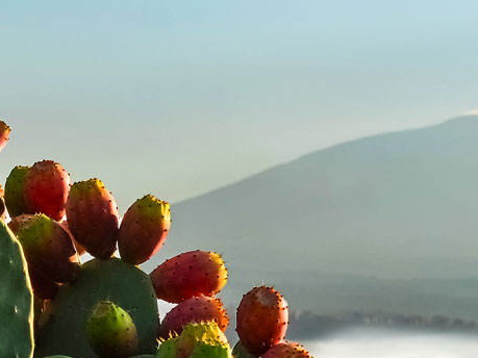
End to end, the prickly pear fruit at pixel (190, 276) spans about 0.2 ft.
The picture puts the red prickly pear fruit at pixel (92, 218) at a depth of 5.3 ft.
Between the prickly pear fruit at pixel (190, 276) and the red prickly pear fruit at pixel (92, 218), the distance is 0.4 ft.
